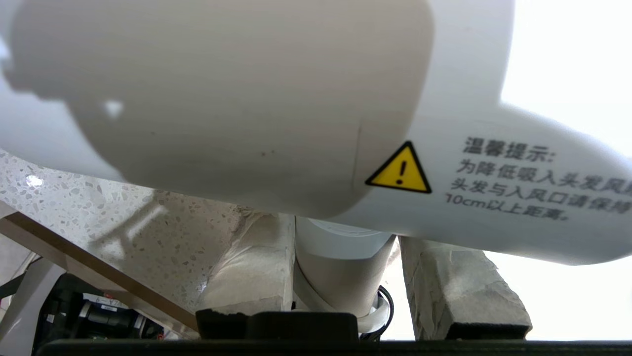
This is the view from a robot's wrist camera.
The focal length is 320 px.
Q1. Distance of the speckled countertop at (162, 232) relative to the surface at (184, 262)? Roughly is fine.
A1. 3 centimetres

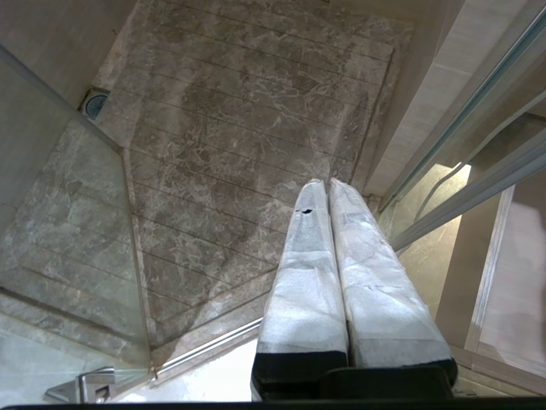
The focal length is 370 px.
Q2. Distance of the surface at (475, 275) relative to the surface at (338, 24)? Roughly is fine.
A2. 82 centimetres

